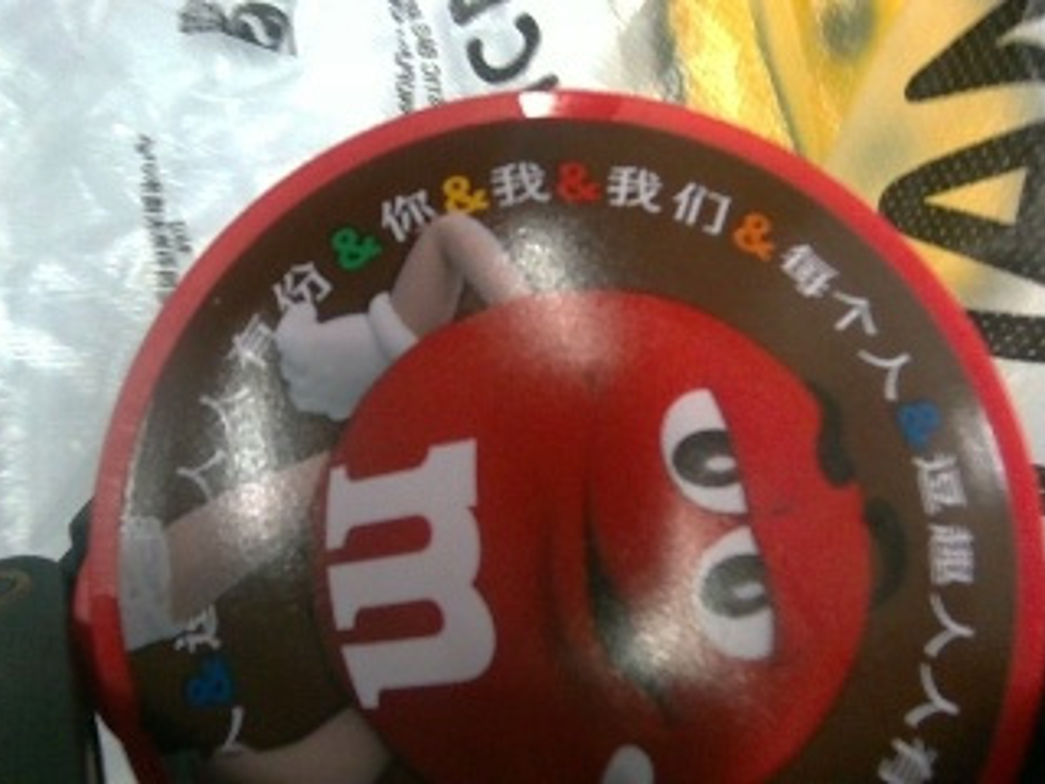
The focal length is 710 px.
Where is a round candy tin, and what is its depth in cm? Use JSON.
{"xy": [569, 504], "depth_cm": 6.0}
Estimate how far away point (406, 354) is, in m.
0.06
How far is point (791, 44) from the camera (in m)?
0.12
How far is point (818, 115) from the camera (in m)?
0.12
